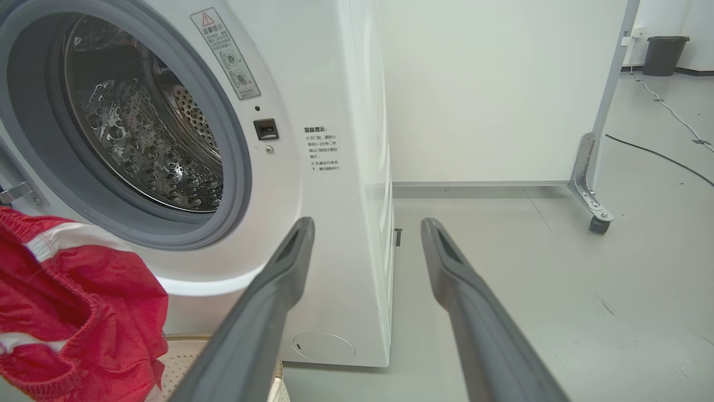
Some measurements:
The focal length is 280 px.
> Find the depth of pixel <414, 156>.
around 0.839 m
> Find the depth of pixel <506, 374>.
around 0.055 m
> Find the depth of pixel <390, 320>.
around 0.528 m
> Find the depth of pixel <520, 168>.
around 0.799 m
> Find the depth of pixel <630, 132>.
around 1.199 m
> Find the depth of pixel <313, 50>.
around 0.211 m
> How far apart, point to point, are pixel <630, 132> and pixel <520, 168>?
around 0.913 m
